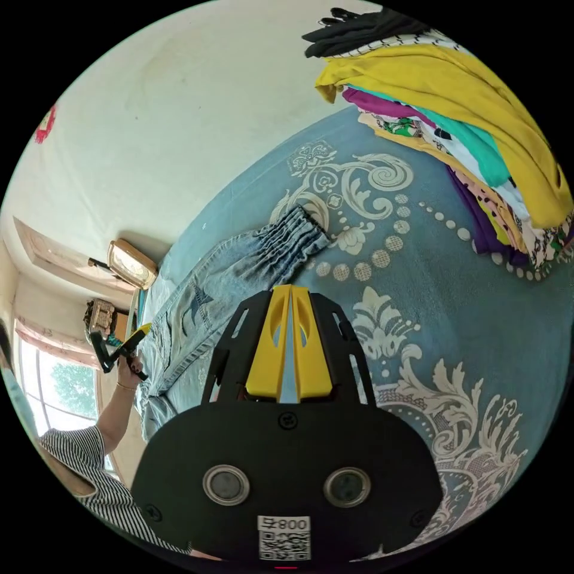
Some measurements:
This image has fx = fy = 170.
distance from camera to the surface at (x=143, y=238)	685mm.
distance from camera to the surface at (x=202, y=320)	321mm.
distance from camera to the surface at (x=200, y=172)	453mm.
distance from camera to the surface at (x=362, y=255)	177mm.
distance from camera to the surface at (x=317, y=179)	253mm.
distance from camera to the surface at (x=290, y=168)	309mm.
